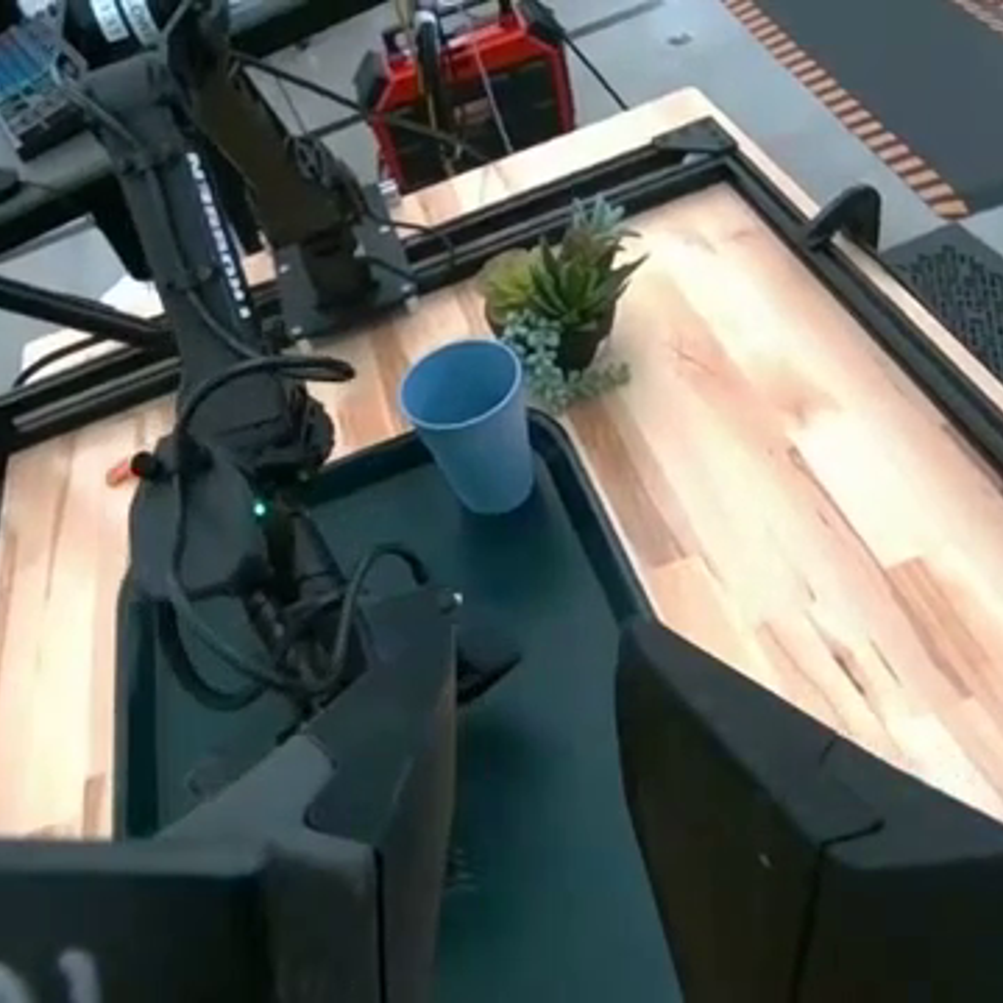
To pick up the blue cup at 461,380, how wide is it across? Around 7.1 cm.
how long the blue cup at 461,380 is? Around 11.6 cm.
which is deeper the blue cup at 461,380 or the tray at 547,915 The blue cup.
